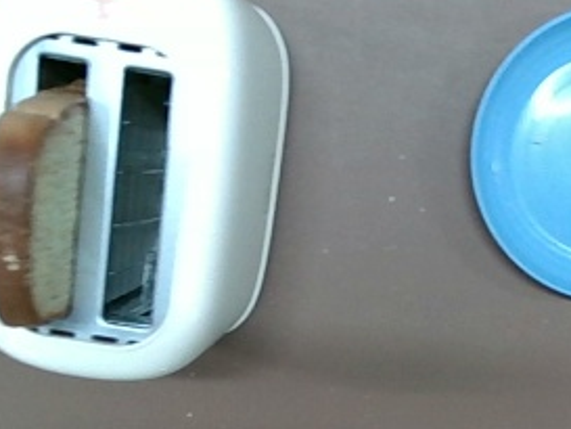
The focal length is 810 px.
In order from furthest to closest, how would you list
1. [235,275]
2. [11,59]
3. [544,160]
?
[544,160] > [235,275] > [11,59]

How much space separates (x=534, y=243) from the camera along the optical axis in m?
0.546

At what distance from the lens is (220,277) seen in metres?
0.437

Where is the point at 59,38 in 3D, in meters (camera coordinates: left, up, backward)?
(0.106, 0.083, -0.426)

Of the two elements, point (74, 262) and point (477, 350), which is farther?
point (477, 350)

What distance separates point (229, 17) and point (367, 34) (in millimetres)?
167

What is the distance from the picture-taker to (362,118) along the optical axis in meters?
0.569

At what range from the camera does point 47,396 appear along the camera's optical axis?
2.001 ft

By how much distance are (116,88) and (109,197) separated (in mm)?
53

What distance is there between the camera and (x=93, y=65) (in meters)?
0.427

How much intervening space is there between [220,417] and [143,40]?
0.950 ft

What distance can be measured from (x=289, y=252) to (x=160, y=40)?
20.4 cm

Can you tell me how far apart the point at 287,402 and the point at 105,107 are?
262mm

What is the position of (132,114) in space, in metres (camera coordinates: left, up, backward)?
(0.077, 0.050, -0.449)

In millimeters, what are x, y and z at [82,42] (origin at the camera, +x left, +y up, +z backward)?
(95, 81, -427)

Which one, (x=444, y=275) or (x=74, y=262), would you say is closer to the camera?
(x=74, y=262)

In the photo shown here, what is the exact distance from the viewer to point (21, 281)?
14.67 inches

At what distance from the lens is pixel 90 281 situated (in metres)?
0.434

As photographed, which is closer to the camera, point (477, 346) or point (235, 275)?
point (235, 275)

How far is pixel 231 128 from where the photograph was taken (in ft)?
1.393

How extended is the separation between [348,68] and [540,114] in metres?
0.134

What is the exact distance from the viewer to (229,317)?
19.58 inches

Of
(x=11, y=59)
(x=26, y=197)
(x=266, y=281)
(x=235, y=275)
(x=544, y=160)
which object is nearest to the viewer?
(x=26, y=197)
